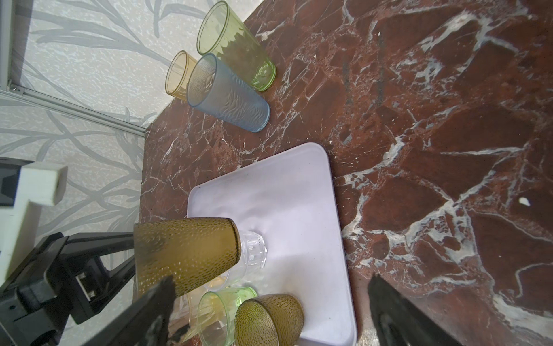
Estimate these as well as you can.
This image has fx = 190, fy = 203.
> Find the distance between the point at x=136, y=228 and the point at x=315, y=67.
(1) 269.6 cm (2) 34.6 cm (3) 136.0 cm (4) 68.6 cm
2
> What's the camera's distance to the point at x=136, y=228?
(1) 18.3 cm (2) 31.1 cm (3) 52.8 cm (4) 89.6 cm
1
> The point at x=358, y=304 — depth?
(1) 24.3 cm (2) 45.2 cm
1
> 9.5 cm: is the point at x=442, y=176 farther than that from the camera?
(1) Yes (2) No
1
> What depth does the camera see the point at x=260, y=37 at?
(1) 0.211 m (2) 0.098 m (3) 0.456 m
3
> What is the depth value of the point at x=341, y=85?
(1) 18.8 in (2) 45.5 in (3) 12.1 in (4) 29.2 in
3
